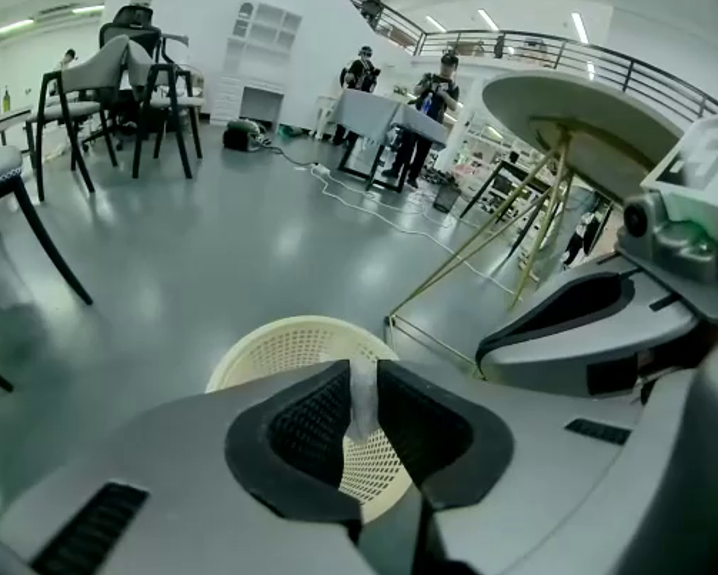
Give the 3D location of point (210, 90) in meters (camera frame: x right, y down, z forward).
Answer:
(-2.428, -3.021, 2.192)

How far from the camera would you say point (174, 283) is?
0.587 metres

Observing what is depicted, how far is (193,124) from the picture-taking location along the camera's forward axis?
1.091 m

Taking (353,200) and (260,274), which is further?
(353,200)

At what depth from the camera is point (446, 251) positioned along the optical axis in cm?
139.8

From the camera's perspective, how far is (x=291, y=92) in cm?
275.0

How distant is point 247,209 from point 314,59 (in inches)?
147.45

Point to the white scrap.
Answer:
(361, 394)

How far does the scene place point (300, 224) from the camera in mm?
1068

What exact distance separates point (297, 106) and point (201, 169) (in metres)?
3.024

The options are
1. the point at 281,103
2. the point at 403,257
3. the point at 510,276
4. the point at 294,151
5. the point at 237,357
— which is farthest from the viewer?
the point at 281,103

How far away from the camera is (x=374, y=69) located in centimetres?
247.7

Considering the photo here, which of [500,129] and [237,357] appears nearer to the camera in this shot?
[237,357]

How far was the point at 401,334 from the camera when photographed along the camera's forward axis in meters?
0.752

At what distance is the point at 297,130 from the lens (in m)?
3.115

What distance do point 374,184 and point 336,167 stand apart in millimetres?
485

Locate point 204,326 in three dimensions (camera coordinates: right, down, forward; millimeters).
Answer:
(-430, 119, 543)

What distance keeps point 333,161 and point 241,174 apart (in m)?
1.304
